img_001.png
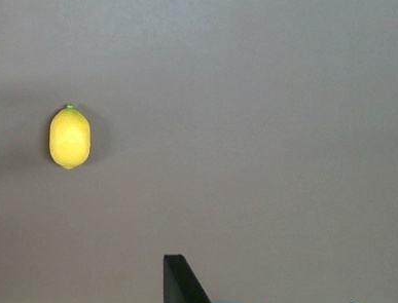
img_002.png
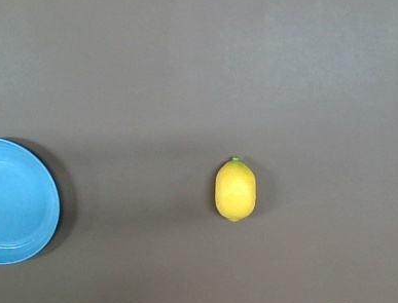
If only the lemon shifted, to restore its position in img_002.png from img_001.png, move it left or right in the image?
right
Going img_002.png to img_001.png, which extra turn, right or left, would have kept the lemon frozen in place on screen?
left
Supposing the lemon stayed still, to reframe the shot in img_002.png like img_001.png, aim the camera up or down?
down
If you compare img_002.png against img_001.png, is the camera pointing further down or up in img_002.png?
up
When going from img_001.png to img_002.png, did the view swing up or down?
up
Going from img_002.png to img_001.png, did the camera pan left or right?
right
